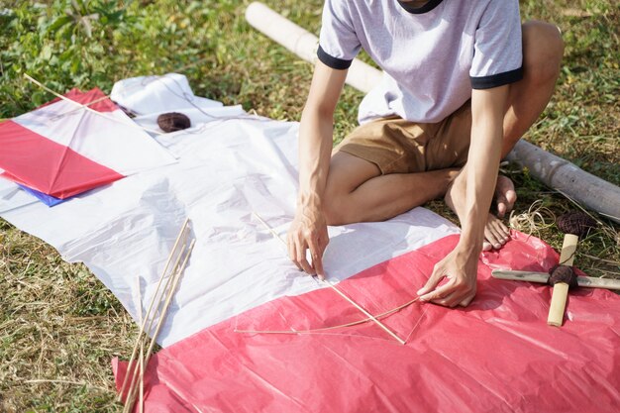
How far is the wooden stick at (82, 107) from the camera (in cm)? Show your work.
Edges: (50, 118), (105, 114)
Real size ≈ 25.2 cm
Apparent size = √((105 - 50)² + (118 - 114)²) = 55 px
Focal length ≈ 700 px
Depth = focal length × real size / apparent size = 700 × 25.2 / 55 = 320.7 cm
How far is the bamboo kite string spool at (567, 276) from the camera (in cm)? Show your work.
Edges: (579, 211), (548, 324)
Real size ≈ 37.9 cm
Apparent size = √((579 - 548)² + (324 - 211)²) = 117 px
Depth = focal length × real size / apparent size = 700 × 37.9 / 117 = 226.8 cm
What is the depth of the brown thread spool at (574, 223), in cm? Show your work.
Edges: (557, 223), (595, 223)
Real size ≈ 13.6 cm
Apparent size = 595 - 557 = 38 px
Depth = focal length × real size / apparent size = 700 × 13.6 / 38 = 250.5 cm
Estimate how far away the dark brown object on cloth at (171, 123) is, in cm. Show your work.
Edges: (157, 125), (190, 118)
Real size ≈ 14.9 cm
Apparent size = √((190 - 157)² + (125 - 118)²) = 34 px
Depth = focal length × real size / apparent size = 700 × 14.9 / 34 = 306.8 cm
